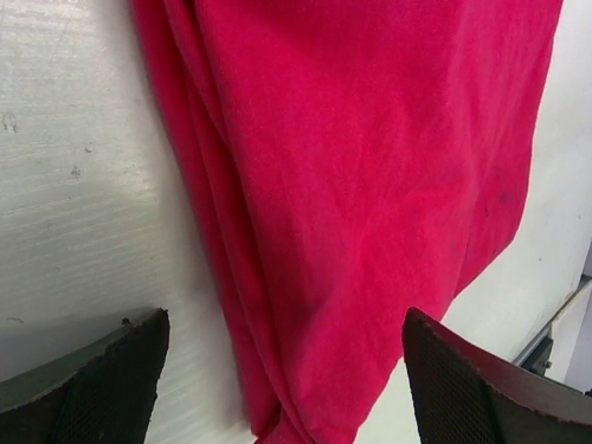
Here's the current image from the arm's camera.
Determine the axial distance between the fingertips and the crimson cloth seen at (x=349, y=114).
Approximately 55 mm.

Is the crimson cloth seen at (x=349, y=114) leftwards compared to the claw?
No.

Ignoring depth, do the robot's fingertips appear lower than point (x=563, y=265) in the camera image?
Yes.

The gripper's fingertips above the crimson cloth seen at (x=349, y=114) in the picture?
No.

